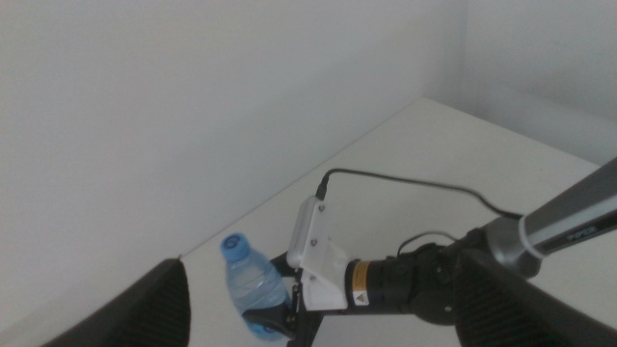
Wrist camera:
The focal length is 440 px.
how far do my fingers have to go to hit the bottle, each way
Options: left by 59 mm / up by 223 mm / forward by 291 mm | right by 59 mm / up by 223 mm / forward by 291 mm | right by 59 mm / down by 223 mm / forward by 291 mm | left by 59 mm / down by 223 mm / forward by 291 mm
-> left by 59 mm / down by 223 mm / forward by 291 mm
